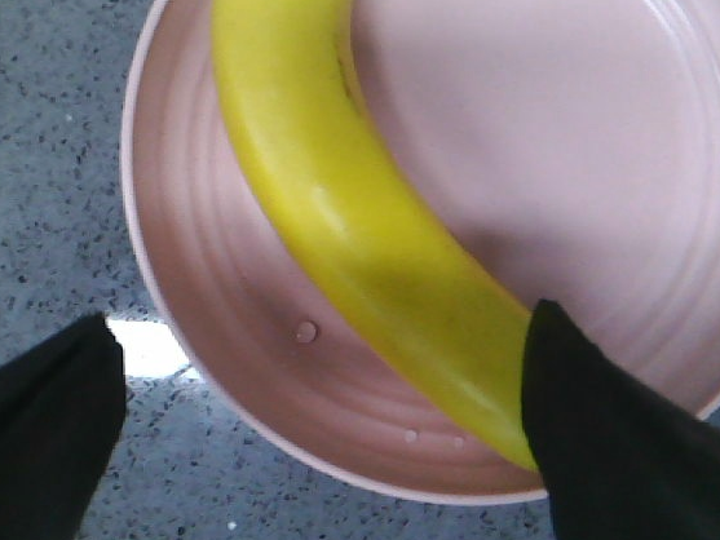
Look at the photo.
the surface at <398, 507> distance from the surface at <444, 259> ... 90 mm
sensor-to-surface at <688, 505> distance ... 72 mm
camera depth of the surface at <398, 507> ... 208 mm
